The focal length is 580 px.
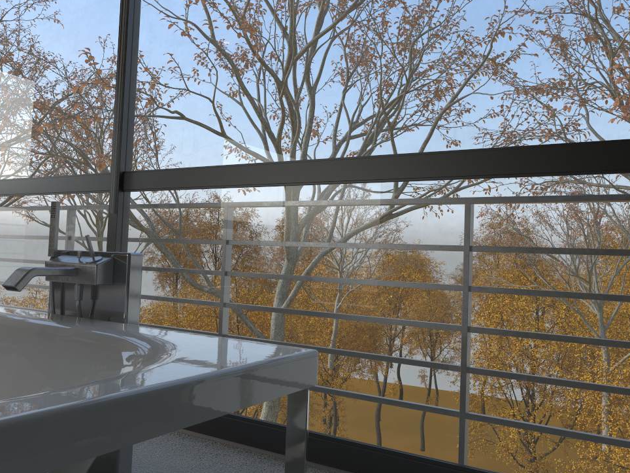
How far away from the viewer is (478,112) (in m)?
3.49

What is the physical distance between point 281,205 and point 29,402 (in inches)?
175

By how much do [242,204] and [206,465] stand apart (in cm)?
351

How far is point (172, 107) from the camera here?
4.20 metres

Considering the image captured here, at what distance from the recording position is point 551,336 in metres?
4.77

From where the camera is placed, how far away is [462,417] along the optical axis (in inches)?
181

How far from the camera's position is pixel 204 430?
2.33 meters

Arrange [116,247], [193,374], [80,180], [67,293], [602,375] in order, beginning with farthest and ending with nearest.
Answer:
[602,375]
[80,180]
[116,247]
[67,293]
[193,374]

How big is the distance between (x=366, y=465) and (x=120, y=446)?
1245 millimetres

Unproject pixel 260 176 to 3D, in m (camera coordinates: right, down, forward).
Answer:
(-0.21, -0.23, 2.25)

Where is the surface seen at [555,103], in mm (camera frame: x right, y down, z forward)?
(1407, -776, 3375)

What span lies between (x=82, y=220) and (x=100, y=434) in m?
3.88

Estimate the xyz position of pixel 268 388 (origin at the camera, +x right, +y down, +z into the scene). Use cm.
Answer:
(-10, 32, 122)

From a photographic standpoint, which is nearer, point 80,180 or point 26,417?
point 26,417

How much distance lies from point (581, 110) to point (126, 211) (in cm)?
417

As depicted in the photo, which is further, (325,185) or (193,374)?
(325,185)

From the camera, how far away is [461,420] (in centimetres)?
463

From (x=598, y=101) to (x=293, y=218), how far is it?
37.8 feet

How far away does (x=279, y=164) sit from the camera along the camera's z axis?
86.7 inches

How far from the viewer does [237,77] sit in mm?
12452

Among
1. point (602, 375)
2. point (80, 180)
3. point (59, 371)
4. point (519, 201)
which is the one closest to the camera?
point (59, 371)

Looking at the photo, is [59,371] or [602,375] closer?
[59,371]

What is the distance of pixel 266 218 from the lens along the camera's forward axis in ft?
12.1
